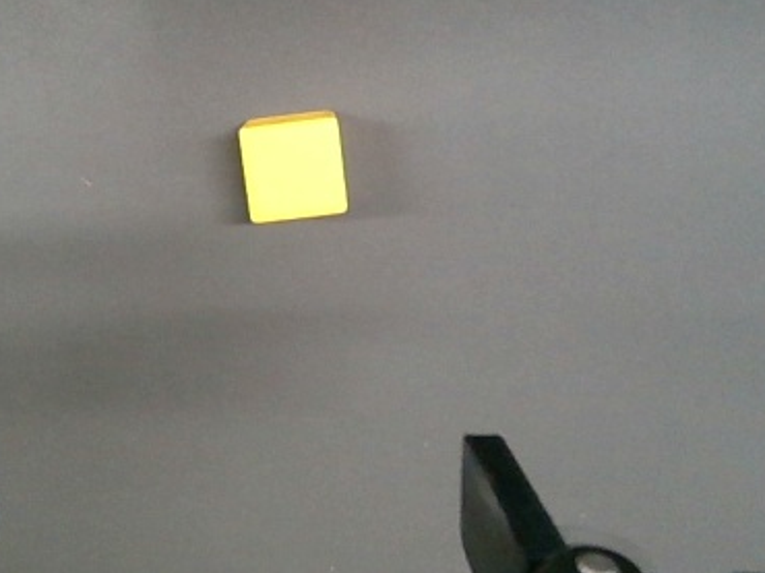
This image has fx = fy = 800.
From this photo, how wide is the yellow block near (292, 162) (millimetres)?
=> 49 mm
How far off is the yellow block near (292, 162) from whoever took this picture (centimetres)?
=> 40 cm
